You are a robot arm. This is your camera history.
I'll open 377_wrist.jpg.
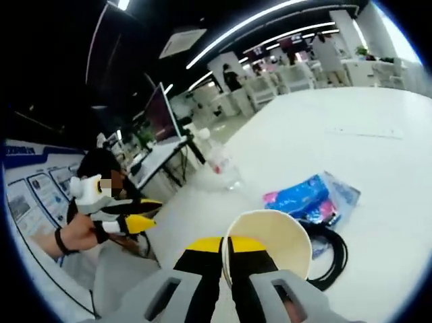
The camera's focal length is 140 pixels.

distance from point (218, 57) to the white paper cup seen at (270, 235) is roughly 4.76 metres
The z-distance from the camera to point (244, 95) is 3.05 metres.
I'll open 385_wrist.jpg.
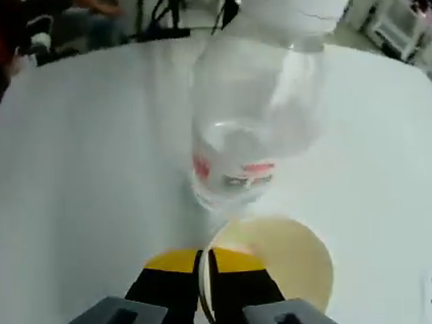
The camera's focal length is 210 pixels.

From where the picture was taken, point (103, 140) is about 0.20 metres away.
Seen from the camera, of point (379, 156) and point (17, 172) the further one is point (379, 156).
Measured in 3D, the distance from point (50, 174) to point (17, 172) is 0.05 metres.
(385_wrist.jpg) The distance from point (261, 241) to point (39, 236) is 0.20 metres.
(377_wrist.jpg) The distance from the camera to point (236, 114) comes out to 3.69 metres.
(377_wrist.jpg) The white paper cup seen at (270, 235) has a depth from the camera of 0.10 metres.
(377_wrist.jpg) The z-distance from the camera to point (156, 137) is 0.73 metres.
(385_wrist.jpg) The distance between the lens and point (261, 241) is 0.11 metres.
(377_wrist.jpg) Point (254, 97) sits 2.67 metres from the camera.
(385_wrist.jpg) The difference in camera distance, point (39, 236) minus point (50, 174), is -0.03 metres.
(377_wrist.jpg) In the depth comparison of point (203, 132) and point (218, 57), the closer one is point (203, 132).
